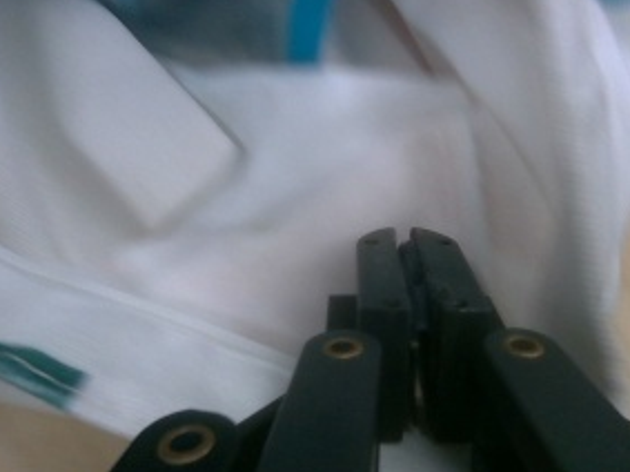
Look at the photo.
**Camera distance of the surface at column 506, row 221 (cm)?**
16.2cm.

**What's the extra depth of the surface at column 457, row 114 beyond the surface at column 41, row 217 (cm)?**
2.8cm.

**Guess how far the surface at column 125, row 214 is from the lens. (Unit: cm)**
14.8cm.

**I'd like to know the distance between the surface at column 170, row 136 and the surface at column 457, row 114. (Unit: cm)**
10.0cm.

